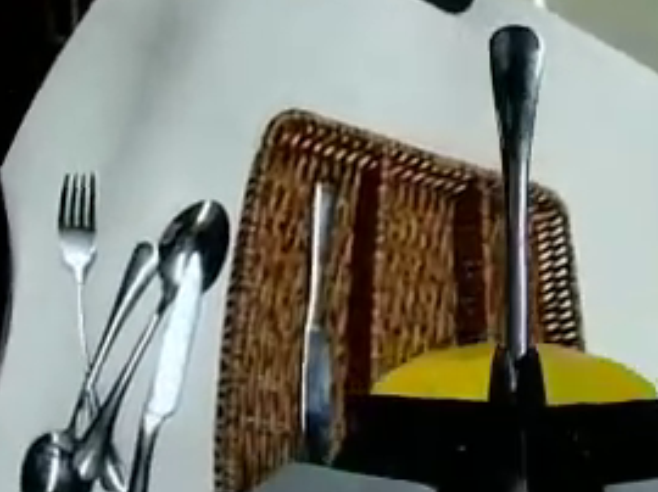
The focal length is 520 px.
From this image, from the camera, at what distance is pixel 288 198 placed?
0.38 m

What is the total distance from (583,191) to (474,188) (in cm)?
17.5

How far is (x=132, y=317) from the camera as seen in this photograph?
12.52 inches

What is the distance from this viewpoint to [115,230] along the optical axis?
0.33 metres

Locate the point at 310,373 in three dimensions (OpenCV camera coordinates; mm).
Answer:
(-16, 84, 337)

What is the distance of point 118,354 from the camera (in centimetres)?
30.7

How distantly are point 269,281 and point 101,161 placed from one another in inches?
5.71

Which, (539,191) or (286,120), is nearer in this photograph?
(286,120)

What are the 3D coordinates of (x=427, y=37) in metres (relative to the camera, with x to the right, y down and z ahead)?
(0.096, -0.212, 0.489)

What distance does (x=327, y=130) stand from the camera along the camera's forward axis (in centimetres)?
36.0

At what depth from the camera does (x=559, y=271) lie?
1.285 feet

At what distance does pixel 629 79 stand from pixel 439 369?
0.68m

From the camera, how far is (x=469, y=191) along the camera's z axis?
0.40 metres

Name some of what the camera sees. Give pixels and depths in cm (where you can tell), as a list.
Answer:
- wicker tray (432, 220): 41.2 cm
- fork (515, 169)

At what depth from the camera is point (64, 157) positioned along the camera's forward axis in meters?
0.33

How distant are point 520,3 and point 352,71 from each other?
29.2 cm

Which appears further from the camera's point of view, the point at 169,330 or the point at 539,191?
the point at 539,191
